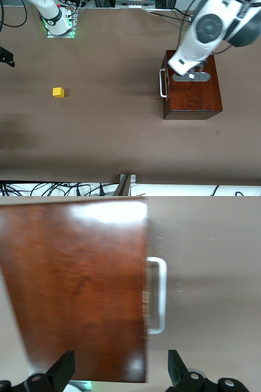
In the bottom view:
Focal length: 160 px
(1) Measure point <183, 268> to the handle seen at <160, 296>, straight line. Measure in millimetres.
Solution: 104
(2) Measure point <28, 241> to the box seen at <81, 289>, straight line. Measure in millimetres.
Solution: 114
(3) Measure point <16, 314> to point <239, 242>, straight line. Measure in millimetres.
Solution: 548
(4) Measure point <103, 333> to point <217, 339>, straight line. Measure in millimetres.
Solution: 402
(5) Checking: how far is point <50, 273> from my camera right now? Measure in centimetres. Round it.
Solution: 27
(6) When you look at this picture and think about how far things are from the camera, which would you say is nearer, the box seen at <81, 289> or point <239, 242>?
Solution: box seen at <81, 289>
